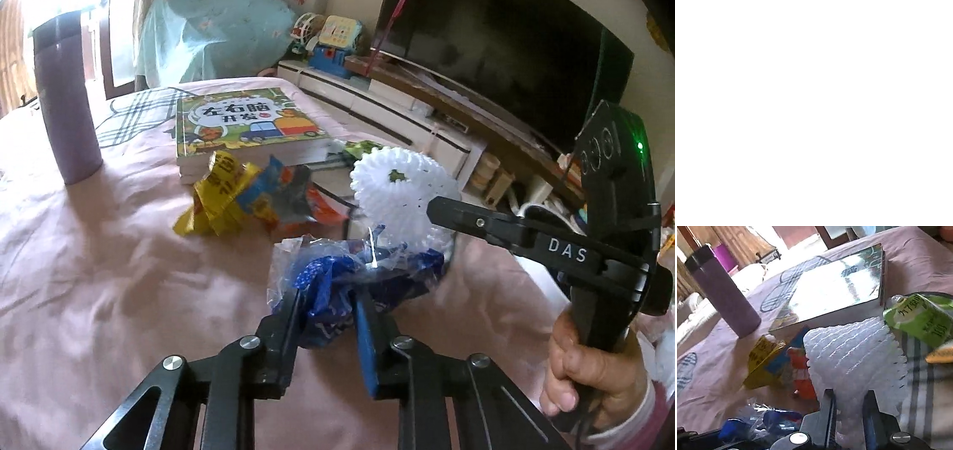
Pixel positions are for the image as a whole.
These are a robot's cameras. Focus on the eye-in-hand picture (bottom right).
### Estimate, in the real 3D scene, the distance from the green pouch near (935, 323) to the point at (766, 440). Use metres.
It's about 0.157 metres.

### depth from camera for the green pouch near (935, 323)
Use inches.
It's about 6.3 inches away.

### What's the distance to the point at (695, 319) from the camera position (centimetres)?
That's 167.1 centimetres.

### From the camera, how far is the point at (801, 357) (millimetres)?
I'd estimate 183 millimetres.

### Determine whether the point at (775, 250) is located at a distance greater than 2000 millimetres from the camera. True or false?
True

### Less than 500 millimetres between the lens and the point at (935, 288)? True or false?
True

